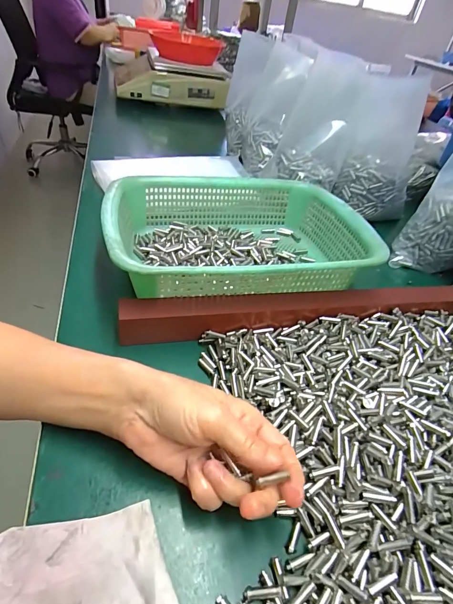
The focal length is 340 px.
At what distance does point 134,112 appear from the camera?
3.270ft

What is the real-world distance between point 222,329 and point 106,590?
21.3 centimetres

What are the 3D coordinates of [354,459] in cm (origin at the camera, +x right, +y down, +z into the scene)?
(9.3, 11.4, 24.5)

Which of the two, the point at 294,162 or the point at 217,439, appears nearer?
the point at 217,439

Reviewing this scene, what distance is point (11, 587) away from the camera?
183 mm

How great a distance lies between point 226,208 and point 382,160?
0.306 metres

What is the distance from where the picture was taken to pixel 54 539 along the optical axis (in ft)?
0.660

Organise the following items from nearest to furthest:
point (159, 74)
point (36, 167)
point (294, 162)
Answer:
point (294, 162), point (159, 74), point (36, 167)

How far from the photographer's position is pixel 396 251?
0.526 meters

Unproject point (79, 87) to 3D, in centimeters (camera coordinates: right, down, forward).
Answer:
(-95.5, -139.9, 219.8)

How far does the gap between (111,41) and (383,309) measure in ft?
7.169

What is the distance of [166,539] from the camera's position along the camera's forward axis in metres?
0.212

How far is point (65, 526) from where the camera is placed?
20.6cm

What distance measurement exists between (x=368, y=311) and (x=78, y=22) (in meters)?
2.325

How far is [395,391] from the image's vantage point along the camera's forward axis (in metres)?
0.297

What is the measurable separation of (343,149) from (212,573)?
617 mm

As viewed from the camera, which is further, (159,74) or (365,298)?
(159,74)

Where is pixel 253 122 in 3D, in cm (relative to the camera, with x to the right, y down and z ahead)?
(5.3, -35.5, 66.9)

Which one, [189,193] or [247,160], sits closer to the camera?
[189,193]

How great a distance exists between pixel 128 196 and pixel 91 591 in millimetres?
395

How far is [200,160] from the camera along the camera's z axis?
65.1cm

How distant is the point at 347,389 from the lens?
299 mm

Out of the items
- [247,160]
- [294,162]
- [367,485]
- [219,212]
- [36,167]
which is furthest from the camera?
[36,167]
